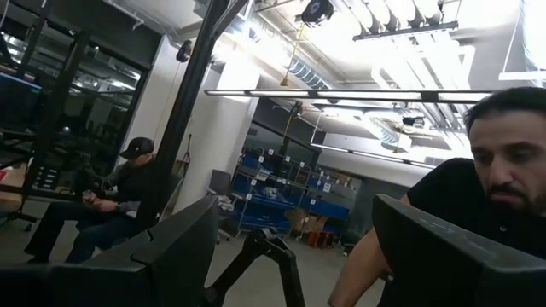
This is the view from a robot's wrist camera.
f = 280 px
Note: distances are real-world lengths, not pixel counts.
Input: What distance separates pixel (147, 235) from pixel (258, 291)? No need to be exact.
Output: 342 cm
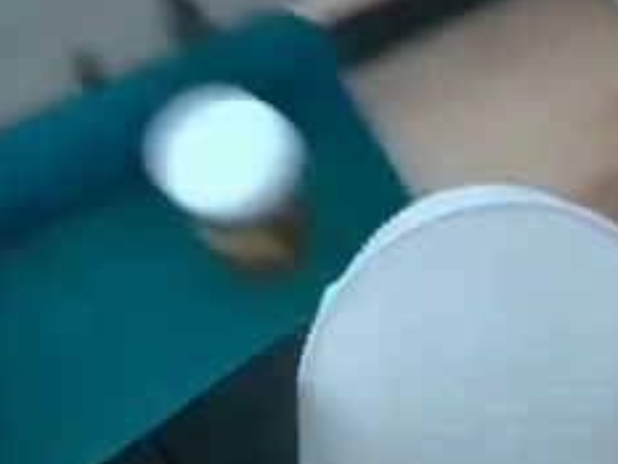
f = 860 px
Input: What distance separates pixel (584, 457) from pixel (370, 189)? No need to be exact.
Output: 27 cm
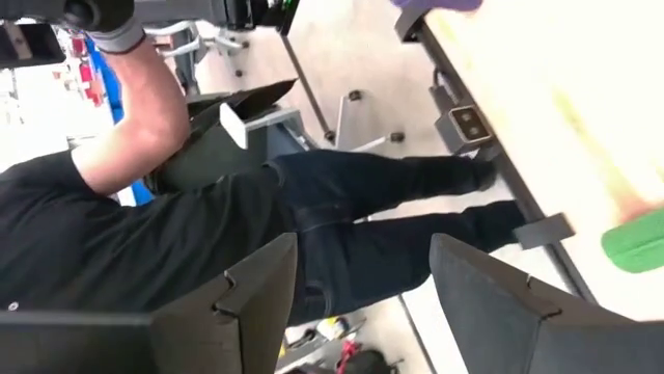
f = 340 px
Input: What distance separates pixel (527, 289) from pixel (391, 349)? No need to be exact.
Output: 237 cm
